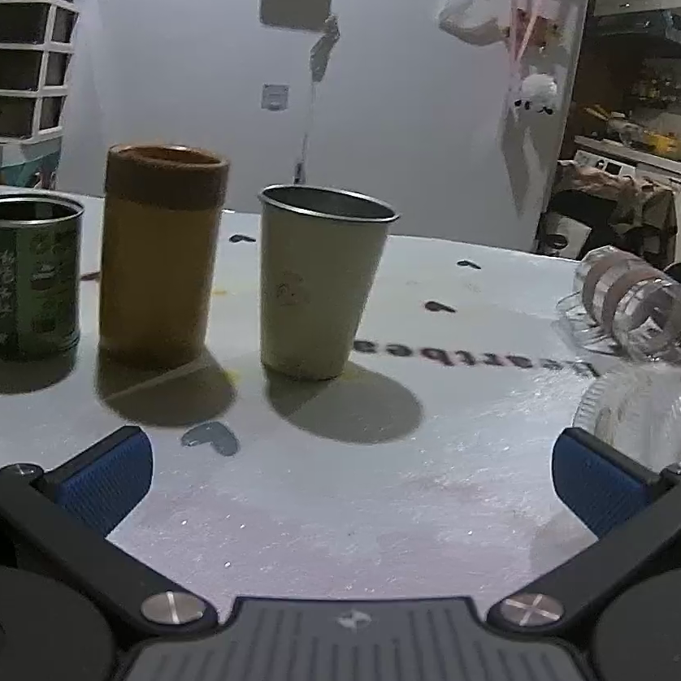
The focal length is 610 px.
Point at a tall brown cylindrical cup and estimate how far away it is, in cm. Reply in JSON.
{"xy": [166, 194], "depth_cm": 30.6}
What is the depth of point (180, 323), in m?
0.34
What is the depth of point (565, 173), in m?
1.43
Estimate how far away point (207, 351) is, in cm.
37.3
